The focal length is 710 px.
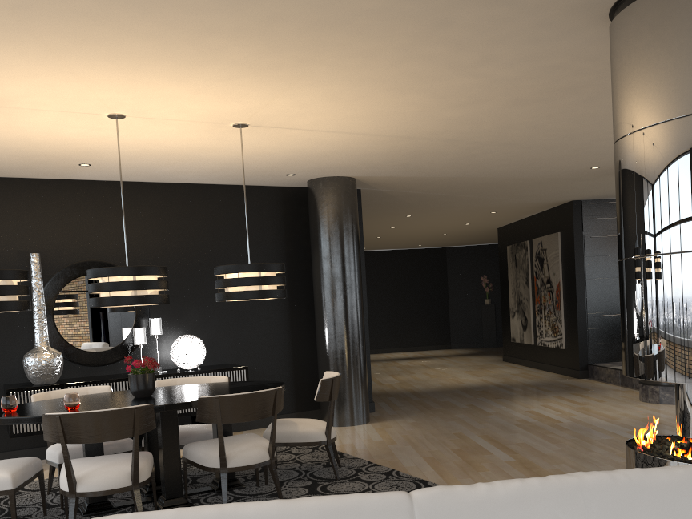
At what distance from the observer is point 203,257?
7745mm

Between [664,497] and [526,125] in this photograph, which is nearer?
[664,497]

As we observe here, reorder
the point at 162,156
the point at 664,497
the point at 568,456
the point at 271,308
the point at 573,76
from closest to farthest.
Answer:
the point at 664,497, the point at 573,76, the point at 568,456, the point at 162,156, the point at 271,308

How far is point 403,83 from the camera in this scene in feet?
15.4

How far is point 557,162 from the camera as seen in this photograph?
25.4 ft

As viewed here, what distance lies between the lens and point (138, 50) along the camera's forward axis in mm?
3904

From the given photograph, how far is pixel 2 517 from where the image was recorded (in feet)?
15.5

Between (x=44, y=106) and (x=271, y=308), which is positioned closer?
(x=44, y=106)

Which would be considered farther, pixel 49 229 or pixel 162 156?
pixel 49 229

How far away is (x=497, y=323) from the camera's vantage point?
1862 centimetres

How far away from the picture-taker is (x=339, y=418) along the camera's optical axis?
25.1 feet

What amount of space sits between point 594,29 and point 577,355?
766 cm

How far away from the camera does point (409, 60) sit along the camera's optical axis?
4.27 metres

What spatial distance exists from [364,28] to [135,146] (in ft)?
9.50

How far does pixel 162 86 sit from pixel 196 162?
2286 mm

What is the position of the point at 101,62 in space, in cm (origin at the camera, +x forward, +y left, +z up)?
(404, 133, 107)

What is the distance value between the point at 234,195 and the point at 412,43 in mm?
4312

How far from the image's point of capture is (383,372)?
13.6 meters

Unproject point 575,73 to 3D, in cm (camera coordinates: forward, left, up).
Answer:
(467, -147, 119)

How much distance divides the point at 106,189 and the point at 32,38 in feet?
12.4

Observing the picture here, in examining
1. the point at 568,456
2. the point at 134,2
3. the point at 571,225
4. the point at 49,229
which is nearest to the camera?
the point at 134,2

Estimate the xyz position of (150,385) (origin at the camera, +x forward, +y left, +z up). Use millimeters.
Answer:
(4924, 1373, -884)

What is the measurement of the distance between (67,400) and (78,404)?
2.6 inches
